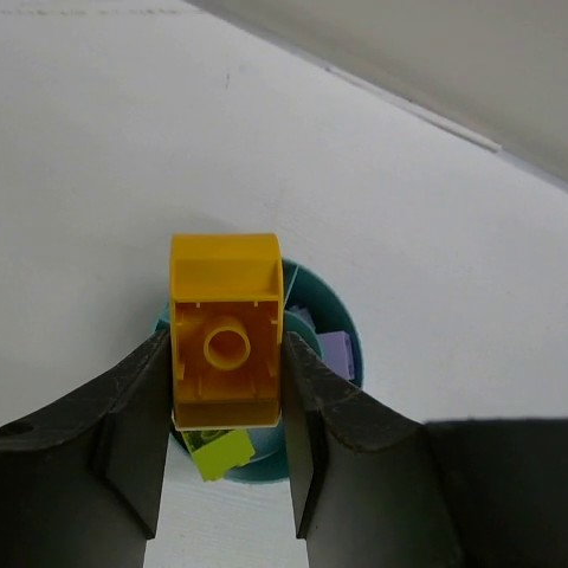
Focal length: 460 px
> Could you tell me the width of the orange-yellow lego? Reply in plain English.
About 3.2 centimeters, judging by the image.
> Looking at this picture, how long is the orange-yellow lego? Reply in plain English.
Probably 5.9 centimeters.
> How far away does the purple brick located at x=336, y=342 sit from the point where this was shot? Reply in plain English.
The camera is 30.6 centimeters from the purple brick located at x=336, y=342.
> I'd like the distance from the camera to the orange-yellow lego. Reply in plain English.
Depth: 13.1 centimeters.
